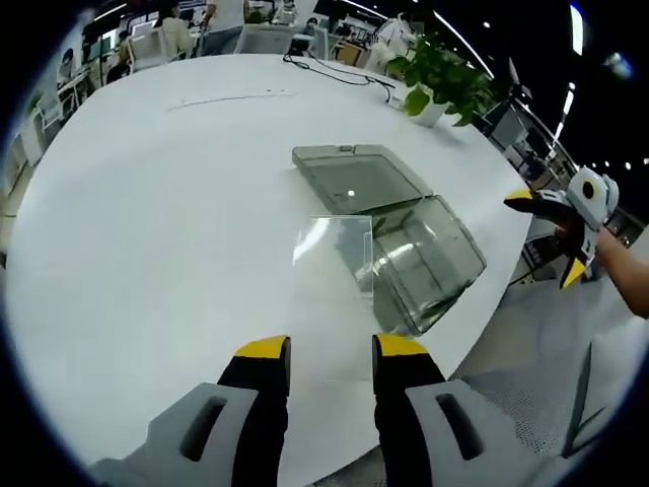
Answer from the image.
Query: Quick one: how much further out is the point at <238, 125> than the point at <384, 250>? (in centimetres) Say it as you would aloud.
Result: five centimetres
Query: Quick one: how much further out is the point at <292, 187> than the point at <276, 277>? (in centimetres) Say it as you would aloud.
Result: six centimetres
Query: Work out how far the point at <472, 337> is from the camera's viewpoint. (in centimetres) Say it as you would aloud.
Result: twenty-one centimetres
